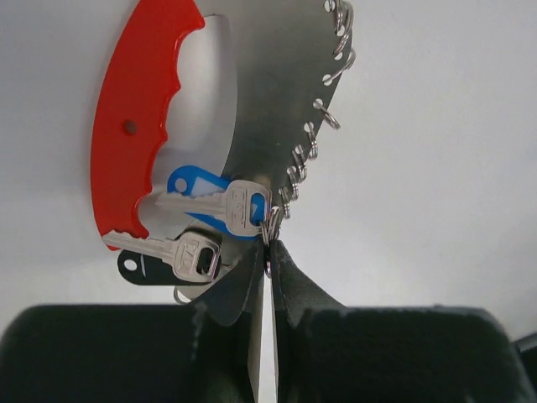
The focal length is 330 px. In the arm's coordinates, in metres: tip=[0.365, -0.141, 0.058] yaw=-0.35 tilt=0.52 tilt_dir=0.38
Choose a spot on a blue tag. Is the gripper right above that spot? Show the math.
Blue tag: pixel (190, 180)
Where the gripper would land: (238, 202)
Error right in the image ~ -0.027 m
Error up in the image ~ 0.028 m
Image right, in the arm's axes = (cos(yaw), sin(yaw)) = (cos(-0.35), sin(-0.35)) = (0.939, -0.343)
Image up, in the arm's axes = (-sin(yaw), cos(yaw)) = (0.343, 0.939)
Move = error right * image right + error up * image up = -0.027 * (0.939, -0.343) + 0.028 * (0.343, 0.939) = (-0.016, 0.036) m
Target = tip + move = (0.365, -0.141) + (-0.016, 0.036) = (0.349, -0.105) m
Length of the move = sqrt((-0.016)**2 + 0.036**2) = 0.039 m
Lined up (within 0.02 m)? 0.039 >= 0.02, so no
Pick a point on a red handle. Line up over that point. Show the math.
Red handle: pixel (140, 84)
Where the gripper would land: (238, 202)
Error right in the image ~ -0.040 m
Error up in the image ~ 0.068 m
Image right, in the arm's axes = (cos(yaw), sin(yaw)) = (cos(-0.35), sin(-0.35)) = (0.939, -0.343)
Image up, in the arm's axes = (-sin(yaw), cos(yaw)) = (0.343, 0.939)
Move = error right * image right + error up * image up = -0.040 * (0.939, -0.343) + 0.068 * (0.343, 0.939) = (-0.014, 0.078) m
Target = tip + move = (0.365, -0.141) + (-0.014, 0.078) = (0.351, -0.063) m
Length of the move = sqrt((-0.014)**2 + 0.078**2) = 0.079 m
Lined up to begin with (within 0.02 m)? 0.079 >= 0.02, so no
